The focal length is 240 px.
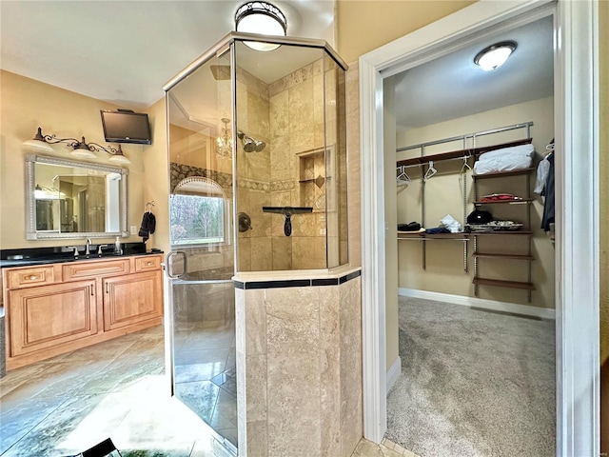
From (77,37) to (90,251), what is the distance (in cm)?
205

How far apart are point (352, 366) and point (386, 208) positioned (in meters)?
1.00

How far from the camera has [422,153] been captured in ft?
11.6

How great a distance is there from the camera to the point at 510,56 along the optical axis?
204 centimetres

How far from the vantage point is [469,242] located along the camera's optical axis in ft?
10.6

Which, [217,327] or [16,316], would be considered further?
[16,316]

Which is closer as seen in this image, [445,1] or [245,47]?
[445,1]

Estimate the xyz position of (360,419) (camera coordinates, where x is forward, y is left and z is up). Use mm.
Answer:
(1296, -299, -1024)

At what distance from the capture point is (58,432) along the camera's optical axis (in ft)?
4.52

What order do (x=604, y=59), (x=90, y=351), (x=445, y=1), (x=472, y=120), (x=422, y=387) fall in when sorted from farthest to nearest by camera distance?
(x=472, y=120) → (x=90, y=351) → (x=422, y=387) → (x=445, y=1) → (x=604, y=59)

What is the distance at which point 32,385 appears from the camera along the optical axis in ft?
5.90

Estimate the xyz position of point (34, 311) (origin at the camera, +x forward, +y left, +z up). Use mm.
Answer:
(2084, 2329, -719)

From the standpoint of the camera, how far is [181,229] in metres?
1.77

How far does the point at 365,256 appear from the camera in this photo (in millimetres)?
1291

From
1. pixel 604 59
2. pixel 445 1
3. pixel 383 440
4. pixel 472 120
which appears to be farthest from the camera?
pixel 472 120

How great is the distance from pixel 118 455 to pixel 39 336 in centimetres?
178

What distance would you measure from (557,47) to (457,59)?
143cm

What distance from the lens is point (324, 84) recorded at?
1.50 m

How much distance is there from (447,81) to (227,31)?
2.06 m

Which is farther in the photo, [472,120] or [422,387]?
[472,120]

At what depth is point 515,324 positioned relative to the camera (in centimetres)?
267

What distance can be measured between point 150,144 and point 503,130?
4306 millimetres

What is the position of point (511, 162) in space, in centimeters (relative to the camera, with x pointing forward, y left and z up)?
(269, -231, 74)
